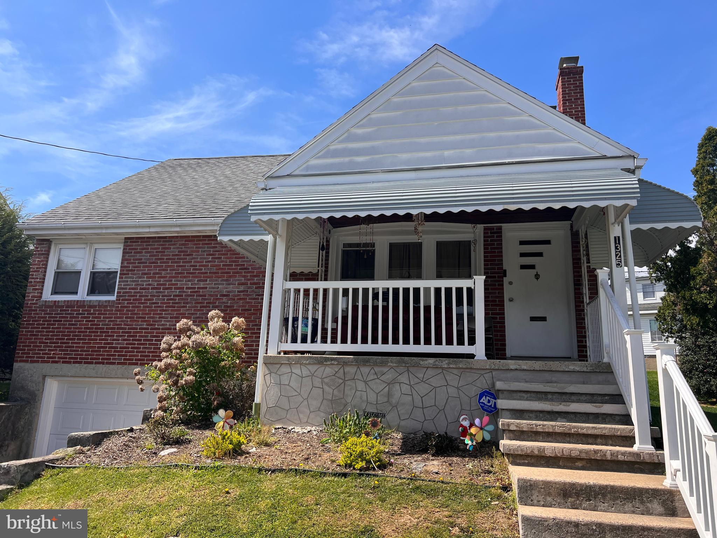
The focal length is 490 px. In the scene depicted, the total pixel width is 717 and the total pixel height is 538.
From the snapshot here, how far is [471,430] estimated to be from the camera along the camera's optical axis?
5457 mm

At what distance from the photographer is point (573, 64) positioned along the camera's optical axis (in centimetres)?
976

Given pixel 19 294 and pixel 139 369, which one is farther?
pixel 19 294

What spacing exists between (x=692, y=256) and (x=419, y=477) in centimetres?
1449

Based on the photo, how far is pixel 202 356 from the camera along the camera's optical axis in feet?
23.9

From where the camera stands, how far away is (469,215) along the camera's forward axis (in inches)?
354

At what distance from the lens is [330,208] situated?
6.82 meters

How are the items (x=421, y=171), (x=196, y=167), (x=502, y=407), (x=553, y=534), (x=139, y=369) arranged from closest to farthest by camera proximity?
(x=553, y=534)
(x=502, y=407)
(x=421, y=171)
(x=139, y=369)
(x=196, y=167)

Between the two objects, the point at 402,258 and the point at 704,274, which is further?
the point at 704,274

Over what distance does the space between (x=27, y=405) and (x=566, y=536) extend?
34.3 feet

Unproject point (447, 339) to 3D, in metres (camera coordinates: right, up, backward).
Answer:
(1.44, -1.14, -7.95)

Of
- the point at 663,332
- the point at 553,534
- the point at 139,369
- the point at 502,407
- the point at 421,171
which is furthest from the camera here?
the point at 663,332

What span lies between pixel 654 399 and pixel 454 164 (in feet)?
27.3

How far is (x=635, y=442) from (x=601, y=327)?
1.78m

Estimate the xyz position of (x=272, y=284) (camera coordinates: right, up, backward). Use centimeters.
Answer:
(-152, -28, -874)

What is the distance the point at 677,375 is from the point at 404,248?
5.84 meters

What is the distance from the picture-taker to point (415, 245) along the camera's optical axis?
9.38 m

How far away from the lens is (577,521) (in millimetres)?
3764

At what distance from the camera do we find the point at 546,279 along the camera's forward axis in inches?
348

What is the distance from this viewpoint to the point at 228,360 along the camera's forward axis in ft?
24.6

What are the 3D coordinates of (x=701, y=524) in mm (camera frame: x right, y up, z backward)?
(2387, -1774, -3414)

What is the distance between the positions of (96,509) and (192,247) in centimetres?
661

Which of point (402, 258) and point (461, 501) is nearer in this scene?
point (461, 501)
